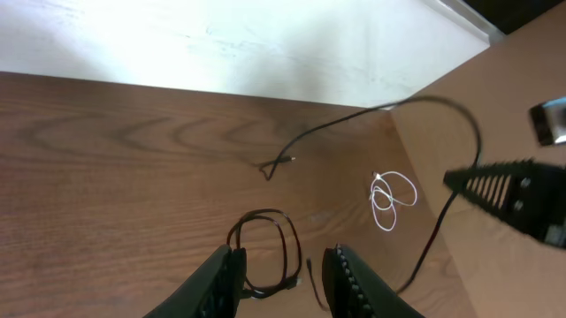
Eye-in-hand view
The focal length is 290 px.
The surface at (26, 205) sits 36.7 cm from the camera.
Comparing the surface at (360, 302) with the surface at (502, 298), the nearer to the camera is the surface at (360, 302).
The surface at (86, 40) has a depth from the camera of 40.0 cm.
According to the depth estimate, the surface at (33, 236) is 35.9 cm from the camera.
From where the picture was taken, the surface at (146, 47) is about 44.5 cm away.
